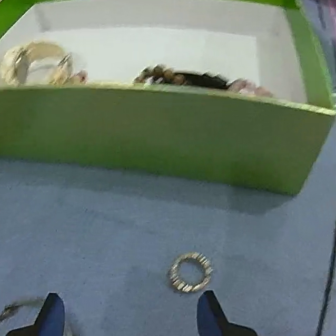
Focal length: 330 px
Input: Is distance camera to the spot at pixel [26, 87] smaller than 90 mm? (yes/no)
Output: No.
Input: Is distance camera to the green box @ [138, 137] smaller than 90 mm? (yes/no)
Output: No.
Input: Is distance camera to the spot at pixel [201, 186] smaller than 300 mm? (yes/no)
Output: Yes.
